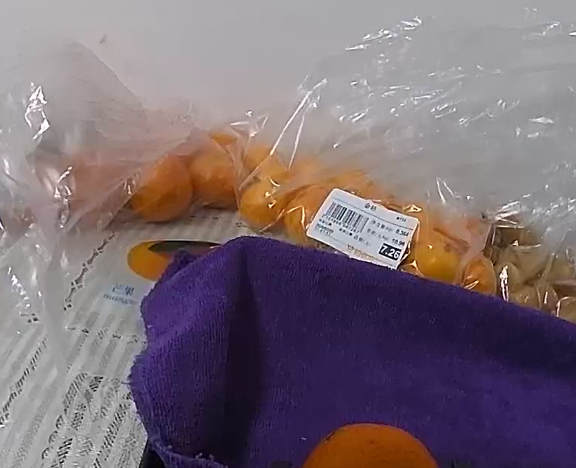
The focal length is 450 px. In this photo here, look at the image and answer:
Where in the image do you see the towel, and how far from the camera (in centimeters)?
[451, 364], 20.0 centimeters

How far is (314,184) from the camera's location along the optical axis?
28.3cm

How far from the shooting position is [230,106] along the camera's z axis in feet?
1.16

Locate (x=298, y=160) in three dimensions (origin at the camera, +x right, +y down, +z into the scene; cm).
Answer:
(0.5, -4.7, 28.6)

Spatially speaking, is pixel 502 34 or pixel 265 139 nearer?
pixel 502 34

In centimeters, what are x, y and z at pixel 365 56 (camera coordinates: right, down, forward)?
(4.5, -12.0, 28.3)

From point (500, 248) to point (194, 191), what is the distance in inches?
7.97

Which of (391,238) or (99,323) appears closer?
(99,323)

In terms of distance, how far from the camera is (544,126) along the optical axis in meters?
0.28

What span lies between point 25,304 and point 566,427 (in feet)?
0.90

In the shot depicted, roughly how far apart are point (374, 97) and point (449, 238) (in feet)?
0.35

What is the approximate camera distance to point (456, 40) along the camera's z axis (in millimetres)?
263

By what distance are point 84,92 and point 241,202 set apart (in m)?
0.12

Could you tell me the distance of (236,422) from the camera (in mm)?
144

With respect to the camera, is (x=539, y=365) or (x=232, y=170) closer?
(x=539, y=365)

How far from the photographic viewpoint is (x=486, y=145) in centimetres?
29.1

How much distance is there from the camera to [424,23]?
26.3 centimetres

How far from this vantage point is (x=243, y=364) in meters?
0.16
